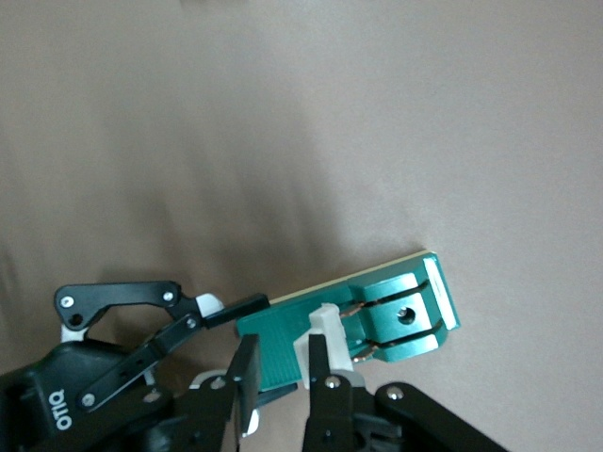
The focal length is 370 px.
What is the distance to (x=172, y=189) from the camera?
23.5 cm

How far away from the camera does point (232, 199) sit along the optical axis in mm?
232

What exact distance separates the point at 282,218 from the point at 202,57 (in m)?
0.117

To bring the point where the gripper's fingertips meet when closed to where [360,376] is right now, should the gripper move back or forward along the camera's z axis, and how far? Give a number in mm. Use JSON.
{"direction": "back", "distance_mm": 32}

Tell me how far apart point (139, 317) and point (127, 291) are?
5.9 cm

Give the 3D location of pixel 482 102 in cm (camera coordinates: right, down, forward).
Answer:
(10.9, -7.7, 22.1)

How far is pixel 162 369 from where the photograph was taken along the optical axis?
23.6 centimetres

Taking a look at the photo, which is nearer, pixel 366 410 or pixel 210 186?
pixel 366 410

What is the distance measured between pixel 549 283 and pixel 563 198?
0.052 m

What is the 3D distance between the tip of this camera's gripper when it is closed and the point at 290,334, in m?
0.037

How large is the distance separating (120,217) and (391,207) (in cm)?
17.5

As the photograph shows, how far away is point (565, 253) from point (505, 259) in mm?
35

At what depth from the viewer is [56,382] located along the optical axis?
17.2 cm

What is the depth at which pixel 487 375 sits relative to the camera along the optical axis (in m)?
0.220

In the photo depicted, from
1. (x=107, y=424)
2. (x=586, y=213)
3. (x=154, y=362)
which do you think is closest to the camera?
(x=107, y=424)

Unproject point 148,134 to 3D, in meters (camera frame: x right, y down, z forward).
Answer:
(-0.102, -0.061, 0.237)

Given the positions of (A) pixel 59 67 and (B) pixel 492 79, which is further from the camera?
(A) pixel 59 67

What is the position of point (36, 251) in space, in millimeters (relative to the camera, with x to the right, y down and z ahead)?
(-180, 16, 243)

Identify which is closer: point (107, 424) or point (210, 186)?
point (107, 424)

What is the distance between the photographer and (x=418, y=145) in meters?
0.224

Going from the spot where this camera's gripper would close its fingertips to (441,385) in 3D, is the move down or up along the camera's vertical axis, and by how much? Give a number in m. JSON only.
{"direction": "down", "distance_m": 0.038}

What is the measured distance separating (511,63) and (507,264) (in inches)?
4.80

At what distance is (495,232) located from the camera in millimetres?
220

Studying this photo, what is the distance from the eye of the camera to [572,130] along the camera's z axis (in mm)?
217

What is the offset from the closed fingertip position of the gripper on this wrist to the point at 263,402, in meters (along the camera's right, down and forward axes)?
(-0.012, 0.040, 0.042)

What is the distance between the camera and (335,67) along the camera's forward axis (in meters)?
0.228

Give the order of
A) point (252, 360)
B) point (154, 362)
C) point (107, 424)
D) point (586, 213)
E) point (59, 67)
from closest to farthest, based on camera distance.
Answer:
1. point (107, 424)
2. point (252, 360)
3. point (154, 362)
4. point (586, 213)
5. point (59, 67)
